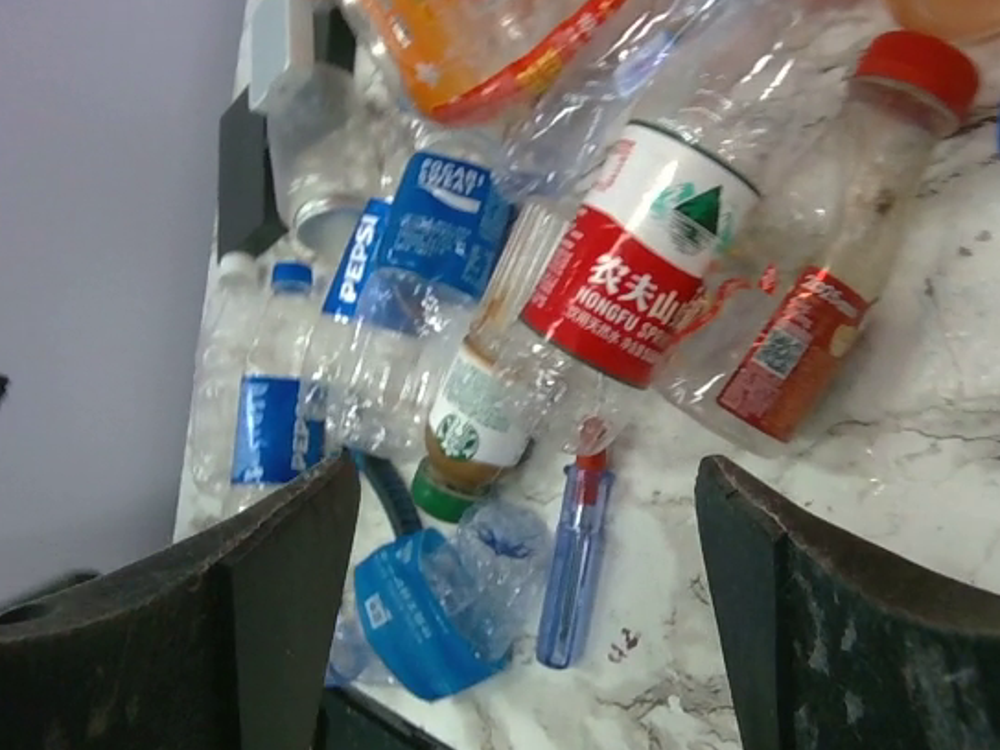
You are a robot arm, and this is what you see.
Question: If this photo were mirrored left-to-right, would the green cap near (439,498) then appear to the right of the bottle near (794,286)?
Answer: yes

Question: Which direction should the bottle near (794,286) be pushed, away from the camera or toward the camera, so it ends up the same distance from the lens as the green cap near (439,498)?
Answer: away from the camera

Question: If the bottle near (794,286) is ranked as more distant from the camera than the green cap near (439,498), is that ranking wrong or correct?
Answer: wrong

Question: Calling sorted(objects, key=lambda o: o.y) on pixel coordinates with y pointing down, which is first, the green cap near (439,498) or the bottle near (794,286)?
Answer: the bottle

